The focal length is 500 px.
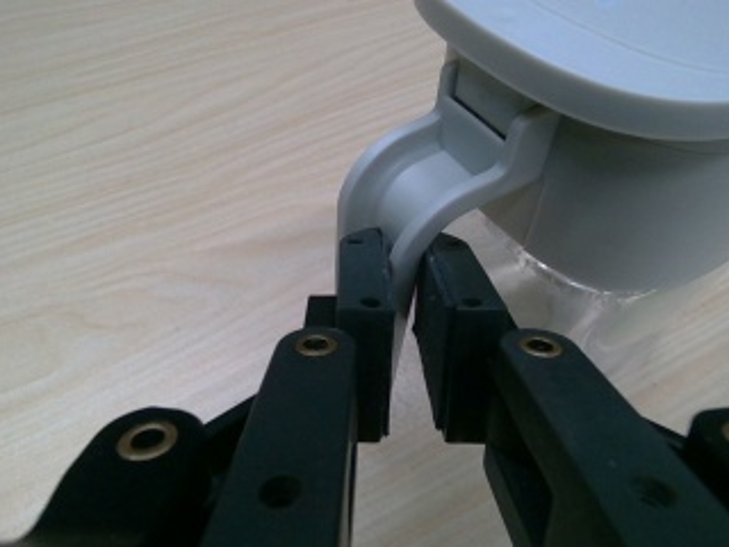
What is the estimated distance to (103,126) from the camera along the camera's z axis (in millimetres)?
254

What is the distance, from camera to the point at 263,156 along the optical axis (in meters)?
0.237

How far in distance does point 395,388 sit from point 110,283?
11.8cm

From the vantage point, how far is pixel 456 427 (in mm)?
86

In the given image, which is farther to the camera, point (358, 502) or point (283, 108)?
point (283, 108)

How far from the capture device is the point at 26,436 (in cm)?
15.7

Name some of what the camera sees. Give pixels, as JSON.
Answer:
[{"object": "jug", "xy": [623, 137]}]

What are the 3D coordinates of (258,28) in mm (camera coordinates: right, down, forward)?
(-67, -155, 312)

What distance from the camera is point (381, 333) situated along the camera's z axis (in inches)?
3.26

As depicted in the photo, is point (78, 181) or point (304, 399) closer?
point (304, 399)

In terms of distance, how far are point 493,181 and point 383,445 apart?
0.306 ft

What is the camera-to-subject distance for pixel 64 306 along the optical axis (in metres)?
0.188

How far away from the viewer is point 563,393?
6.6cm

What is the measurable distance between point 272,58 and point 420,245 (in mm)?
233

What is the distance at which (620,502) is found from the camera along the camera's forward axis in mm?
48

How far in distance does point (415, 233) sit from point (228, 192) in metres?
0.144

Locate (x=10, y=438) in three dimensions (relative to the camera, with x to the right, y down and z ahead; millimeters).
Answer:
(-113, 53, 157)

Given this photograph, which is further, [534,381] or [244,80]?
[244,80]
